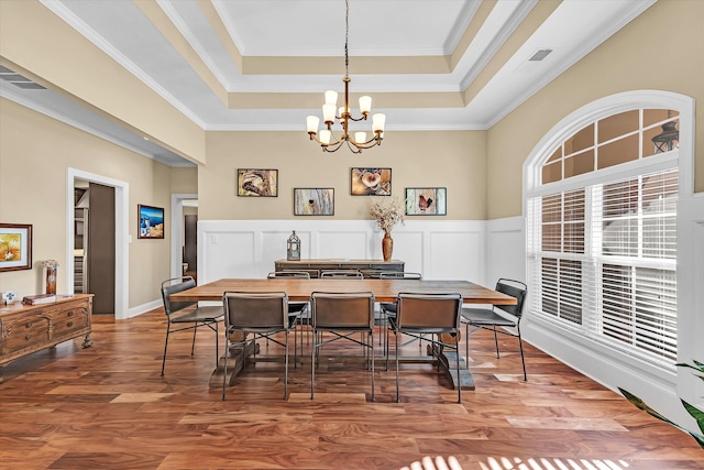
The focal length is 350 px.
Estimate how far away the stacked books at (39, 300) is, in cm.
342.2
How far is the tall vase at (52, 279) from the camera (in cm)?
383.8
